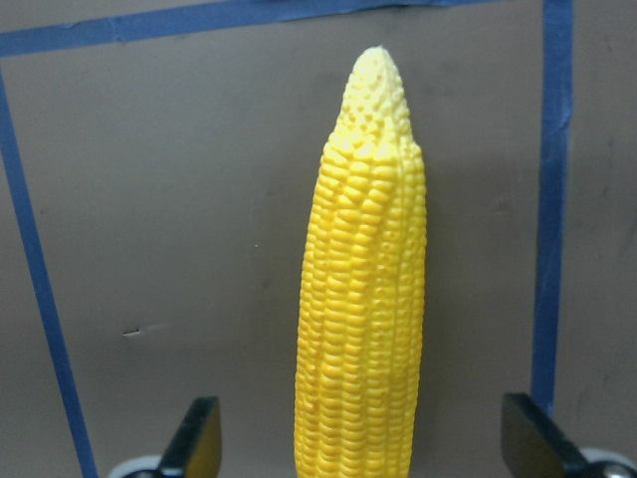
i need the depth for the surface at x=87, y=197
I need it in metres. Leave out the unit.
0.214

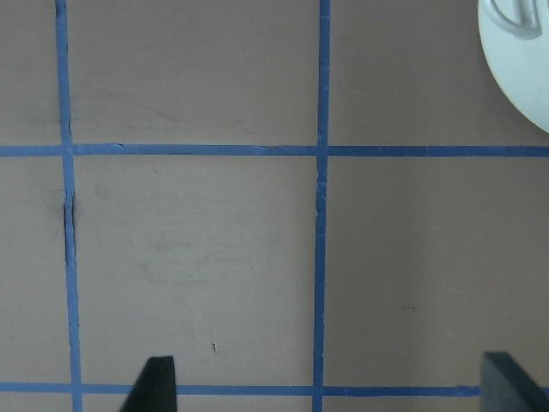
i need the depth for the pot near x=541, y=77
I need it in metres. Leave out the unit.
0.353

